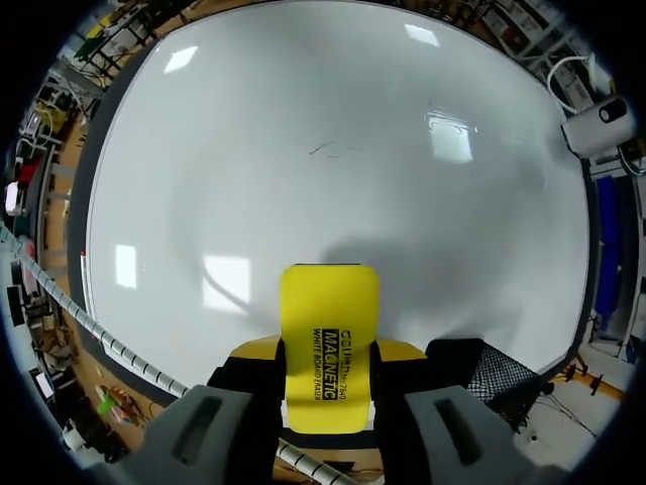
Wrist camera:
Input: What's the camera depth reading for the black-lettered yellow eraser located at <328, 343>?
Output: It's about 3.6in away.
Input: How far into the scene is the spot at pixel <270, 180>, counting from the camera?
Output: Close to 6.3in.
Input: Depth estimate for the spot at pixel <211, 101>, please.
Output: About 6.3in from the camera.
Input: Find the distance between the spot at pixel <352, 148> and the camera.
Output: Maybe 6.3in.
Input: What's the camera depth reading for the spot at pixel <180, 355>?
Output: 6.4in.
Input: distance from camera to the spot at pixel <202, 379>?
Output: Estimated at 6.4in.
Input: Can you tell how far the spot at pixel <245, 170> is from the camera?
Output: Approximately 6.3in.
